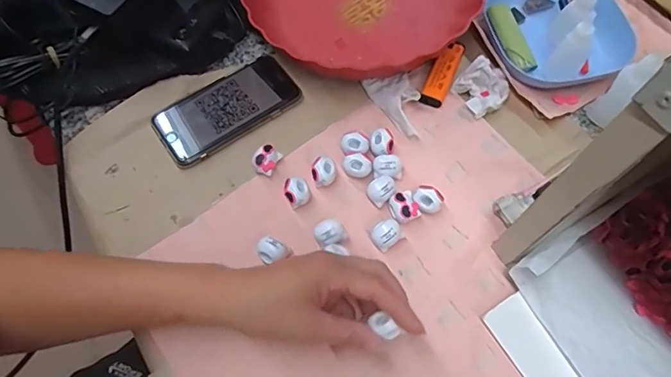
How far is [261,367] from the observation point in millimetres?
369

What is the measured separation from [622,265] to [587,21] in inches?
8.68

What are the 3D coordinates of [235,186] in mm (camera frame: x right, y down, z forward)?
(-91, -2, 423)

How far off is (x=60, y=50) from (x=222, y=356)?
34.7cm

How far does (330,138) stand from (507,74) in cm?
18.8

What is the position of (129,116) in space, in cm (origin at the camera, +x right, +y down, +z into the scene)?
(-20.1, -7.0, 45.4)

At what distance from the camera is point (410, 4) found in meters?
0.51

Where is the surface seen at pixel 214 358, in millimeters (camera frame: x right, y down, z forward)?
(-95, 134, 367)

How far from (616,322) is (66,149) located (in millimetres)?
503

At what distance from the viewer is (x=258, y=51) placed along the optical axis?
0.49 m

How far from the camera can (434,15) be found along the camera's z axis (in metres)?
0.49

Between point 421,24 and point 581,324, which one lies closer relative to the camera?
point 581,324

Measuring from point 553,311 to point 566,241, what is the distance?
0.06 m

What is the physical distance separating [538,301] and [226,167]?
288 millimetres

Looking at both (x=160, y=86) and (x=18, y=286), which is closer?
(x=18, y=286)

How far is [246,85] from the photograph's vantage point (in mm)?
460

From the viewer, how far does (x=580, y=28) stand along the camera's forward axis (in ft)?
1.41

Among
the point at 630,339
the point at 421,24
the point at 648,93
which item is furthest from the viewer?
the point at 421,24

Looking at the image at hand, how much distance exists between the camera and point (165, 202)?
1.383 ft

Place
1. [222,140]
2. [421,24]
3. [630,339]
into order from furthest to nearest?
[421,24]
[222,140]
[630,339]

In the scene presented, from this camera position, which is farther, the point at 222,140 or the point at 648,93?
the point at 222,140

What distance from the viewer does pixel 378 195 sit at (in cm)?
40.2

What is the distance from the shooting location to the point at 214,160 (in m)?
0.43
